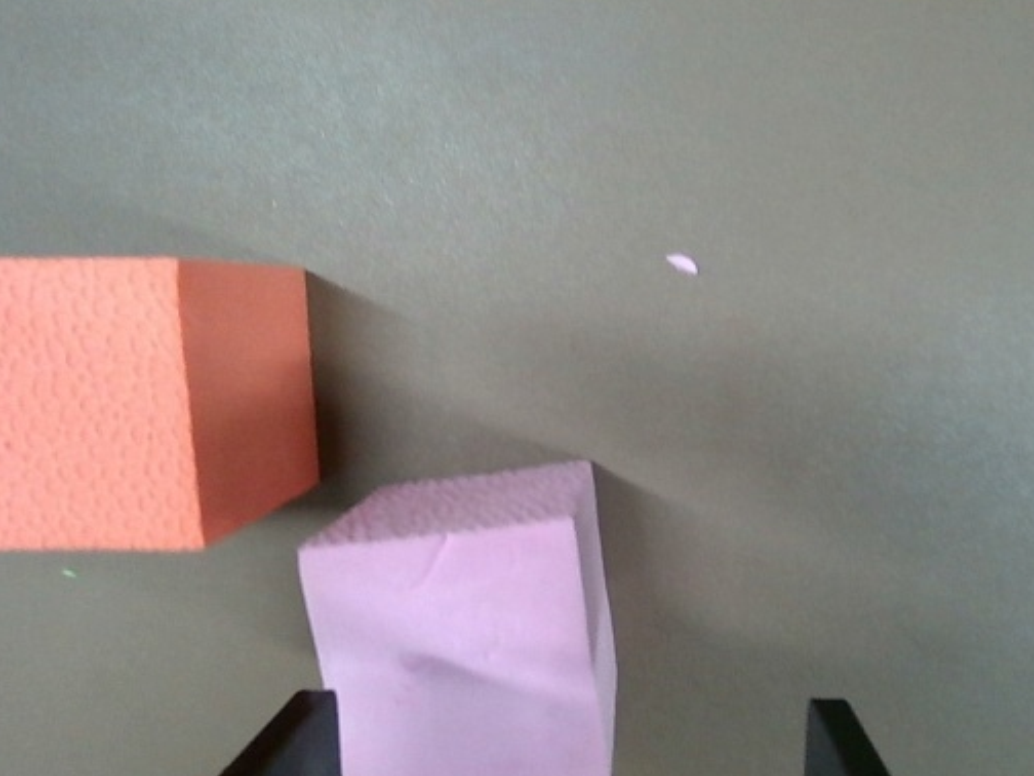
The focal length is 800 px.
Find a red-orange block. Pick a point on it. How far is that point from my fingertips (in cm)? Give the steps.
Where the fingertips would meet: at (573, 738), depth ≈ 16.4 cm
Red-orange block: at (136, 389), depth ≈ 15.8 cm
Forward = object depth - fingertip depth = 15.8 - 16.4 = -0.6 cm
Right of the fingertips ≈ -8.7 cm
Down from the fingertips ≈ -7.2 cm
Total distance = sqrt(forward^2 + right^2 + down^2) = sqrt((-0.6)^2 + (-8.7)^2 + (-7.2)^2) = 11.3 cm
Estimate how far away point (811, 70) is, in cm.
20.2
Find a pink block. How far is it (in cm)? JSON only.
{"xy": [456, 594], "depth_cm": 16.9}
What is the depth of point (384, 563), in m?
0.167
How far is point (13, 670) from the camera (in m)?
0.236
